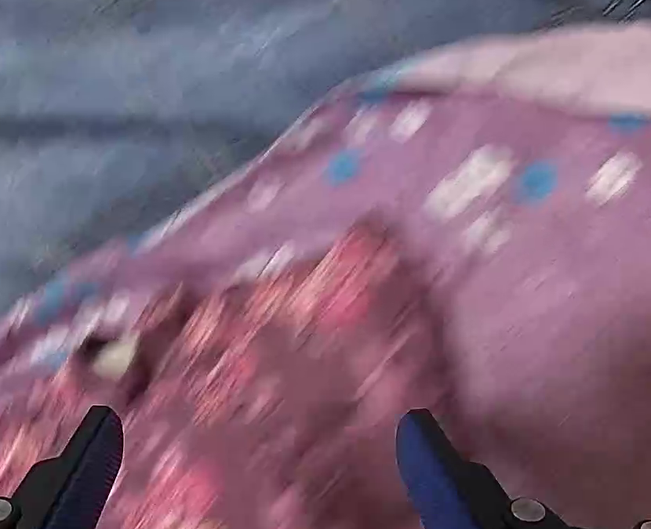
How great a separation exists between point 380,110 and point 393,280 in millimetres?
130

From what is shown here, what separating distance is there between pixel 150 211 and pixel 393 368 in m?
0.231

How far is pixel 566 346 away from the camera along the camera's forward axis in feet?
0.544

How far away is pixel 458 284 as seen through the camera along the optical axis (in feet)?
0.704

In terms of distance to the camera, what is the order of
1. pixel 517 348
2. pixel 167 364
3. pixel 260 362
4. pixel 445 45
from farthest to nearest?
pixel 445 45
pixel 167 364
pixel 260 362
pixel 517 348

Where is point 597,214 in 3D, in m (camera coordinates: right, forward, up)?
(0.126, 0.196, 0.024)

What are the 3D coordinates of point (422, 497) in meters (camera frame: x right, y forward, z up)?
(0.023, 0.097, -0.051)

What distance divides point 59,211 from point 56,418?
16.7cm

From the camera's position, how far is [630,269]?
0.170 metres

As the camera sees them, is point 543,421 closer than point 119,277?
Yes

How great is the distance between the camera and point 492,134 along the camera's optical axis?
0.815 ft

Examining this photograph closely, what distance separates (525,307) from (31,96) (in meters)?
0.347

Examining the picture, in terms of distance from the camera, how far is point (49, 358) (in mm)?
337

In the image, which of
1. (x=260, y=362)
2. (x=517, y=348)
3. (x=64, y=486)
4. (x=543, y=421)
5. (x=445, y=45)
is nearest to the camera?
(x=64, y=486)

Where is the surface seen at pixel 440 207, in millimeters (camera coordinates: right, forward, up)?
(60, 244, 30)

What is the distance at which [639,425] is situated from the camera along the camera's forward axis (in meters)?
0.130

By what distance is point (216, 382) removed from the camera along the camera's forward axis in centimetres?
21.4

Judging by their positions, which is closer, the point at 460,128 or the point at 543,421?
the point at 543,421

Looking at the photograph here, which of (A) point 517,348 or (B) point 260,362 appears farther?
(B) point 260,362

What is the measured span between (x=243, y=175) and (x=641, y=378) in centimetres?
27.0

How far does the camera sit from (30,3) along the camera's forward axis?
270 millimetres

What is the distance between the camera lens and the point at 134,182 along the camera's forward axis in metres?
0.326

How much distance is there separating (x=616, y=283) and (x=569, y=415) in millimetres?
60
